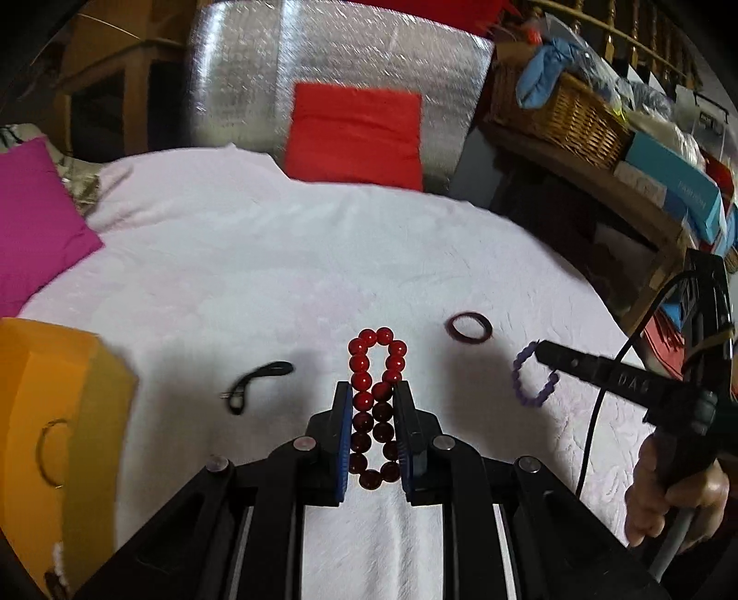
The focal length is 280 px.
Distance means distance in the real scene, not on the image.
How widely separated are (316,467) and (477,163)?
1.173m

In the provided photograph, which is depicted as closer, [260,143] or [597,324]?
[597,324]

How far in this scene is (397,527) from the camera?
14.9 cm

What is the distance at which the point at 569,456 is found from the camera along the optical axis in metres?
0.199

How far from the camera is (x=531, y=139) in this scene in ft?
1.923

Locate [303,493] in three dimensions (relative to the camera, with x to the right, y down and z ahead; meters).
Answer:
(-0.017, 0.047, 0.064)

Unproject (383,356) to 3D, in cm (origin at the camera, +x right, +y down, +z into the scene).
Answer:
(1.3, 3.5, 25.5)

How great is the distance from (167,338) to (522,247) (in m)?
0.636

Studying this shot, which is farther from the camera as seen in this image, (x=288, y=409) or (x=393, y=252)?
(x=393, y=252)

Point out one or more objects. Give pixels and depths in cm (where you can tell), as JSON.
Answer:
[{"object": "pink cushion", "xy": [32, 222]}, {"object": "white towel-covered table", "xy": [258, 277], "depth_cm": 30.3}, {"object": "red cushion", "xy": [355, 134], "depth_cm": 68.3}, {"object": "orange box", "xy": [56, 416]}, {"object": "black hair tie", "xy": [250, 377]}, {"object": "wicker basket", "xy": [563, 116], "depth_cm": 44.9}]

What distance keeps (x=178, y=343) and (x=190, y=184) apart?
39.4 centimetres

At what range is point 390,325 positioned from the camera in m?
0.283

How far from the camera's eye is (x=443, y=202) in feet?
2.112

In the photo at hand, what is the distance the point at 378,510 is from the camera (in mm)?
157

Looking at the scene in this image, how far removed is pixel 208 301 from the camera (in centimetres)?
26.5

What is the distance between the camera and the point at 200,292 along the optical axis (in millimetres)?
271

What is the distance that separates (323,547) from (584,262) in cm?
100.6

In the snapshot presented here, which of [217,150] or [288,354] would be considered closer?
[288,354]
